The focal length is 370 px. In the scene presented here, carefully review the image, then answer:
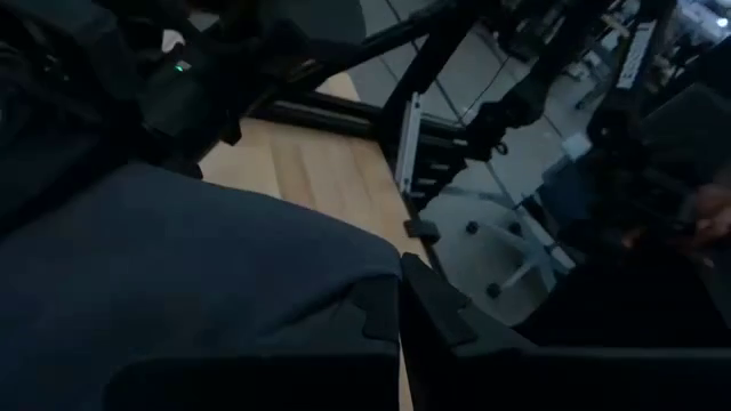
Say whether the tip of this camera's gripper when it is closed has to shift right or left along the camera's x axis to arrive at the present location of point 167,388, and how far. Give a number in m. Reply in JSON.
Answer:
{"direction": "left", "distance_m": 0.030}

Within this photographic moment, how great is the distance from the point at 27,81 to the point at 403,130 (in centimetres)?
48.8

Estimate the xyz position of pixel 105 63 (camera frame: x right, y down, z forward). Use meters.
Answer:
(-0.111, -0.062, 0.154)

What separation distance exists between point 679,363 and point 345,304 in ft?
0.17

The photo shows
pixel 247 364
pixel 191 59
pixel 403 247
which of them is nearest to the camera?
pixel 247 364

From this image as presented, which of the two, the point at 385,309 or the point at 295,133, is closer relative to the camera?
the point at 385,309

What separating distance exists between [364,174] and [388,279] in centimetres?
49.8

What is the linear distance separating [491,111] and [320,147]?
0.35 m

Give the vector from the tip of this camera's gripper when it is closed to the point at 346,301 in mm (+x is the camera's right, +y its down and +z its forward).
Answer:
(-14, -1, -36)

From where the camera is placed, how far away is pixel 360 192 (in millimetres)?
548

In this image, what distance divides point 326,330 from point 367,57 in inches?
19.07

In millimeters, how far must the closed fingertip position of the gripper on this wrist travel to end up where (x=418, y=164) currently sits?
610

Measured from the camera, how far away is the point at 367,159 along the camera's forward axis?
609 millimetres

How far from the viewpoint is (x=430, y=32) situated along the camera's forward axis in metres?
0.50

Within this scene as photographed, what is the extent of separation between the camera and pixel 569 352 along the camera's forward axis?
0.04 m

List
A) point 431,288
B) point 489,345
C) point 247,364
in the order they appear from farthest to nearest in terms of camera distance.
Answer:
point 431,288, point 489,345, point 247,364

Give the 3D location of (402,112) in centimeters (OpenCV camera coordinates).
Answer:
(5.5, -15.6, 59.2)

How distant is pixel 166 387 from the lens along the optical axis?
0.04m

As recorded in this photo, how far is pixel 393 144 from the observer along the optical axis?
63.5 cm

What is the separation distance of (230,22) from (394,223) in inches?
15.10

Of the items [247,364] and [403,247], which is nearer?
[247,364]

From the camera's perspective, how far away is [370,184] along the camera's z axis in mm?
571

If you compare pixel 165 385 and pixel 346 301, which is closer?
pixel 165 385

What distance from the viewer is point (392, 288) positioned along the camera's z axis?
0.08 metres

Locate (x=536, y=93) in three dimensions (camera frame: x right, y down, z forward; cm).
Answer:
(30.0, -20.9, 65.7)

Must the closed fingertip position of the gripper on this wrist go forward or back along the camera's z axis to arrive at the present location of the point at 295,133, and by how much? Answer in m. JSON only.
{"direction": "forward", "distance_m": 0.448}

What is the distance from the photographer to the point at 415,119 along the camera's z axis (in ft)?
1.91
